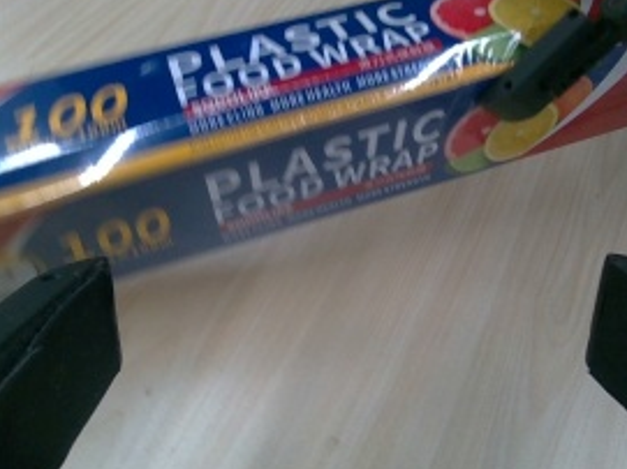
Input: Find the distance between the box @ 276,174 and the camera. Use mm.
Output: around 166 mm
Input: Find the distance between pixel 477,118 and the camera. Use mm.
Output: around 182 mm
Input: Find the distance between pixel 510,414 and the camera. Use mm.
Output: around 236 mm
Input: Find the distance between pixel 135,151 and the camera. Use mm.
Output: around 144 mm
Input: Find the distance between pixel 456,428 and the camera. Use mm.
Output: around 230 mm
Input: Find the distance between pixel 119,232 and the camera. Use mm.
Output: around 161 mm
